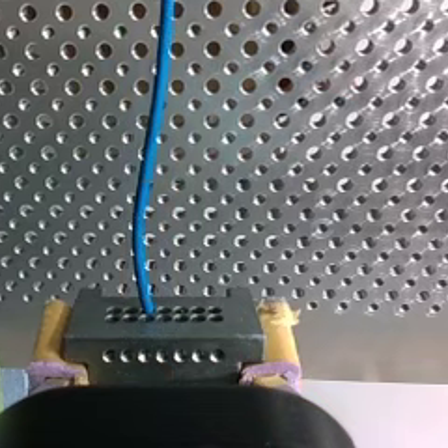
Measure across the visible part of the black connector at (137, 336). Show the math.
Physical size: about 4.2 cm
Opposite edges: (64, 337), (260, 335)
Size in the image = sqrt((260 - 64)^2 + (337 - 335)^2) = 196 px
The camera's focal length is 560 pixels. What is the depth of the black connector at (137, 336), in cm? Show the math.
Distance = focal length * physical size / size in the image = 560 * 4.2 / 196 = 12.0 cm
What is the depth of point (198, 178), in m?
0.343
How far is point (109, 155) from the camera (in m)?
0.343
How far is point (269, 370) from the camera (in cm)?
12.1
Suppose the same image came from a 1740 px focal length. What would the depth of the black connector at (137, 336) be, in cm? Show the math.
Distance = focal length * physical size / size in the image = 1740 * 4.2 / 196 = 37.3 cm
